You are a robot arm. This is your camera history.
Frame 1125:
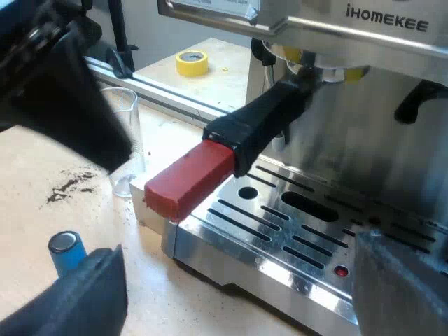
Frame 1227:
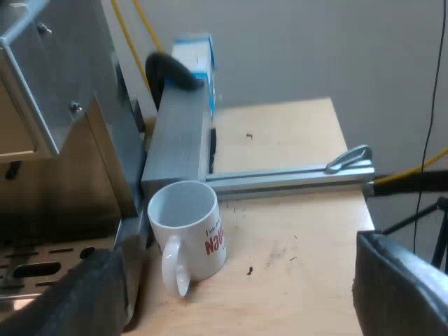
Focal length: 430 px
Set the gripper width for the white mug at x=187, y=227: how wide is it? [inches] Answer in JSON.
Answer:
{"answer_in": 3.0}
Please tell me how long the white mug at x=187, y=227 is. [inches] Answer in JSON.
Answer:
{"answer_in": 4.7}
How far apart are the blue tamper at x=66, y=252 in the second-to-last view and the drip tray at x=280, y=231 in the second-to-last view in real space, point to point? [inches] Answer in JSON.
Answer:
{"answer_in": 6.8}
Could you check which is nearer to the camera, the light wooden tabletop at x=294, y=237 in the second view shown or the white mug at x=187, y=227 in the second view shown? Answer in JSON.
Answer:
{"answer": "white mug"}
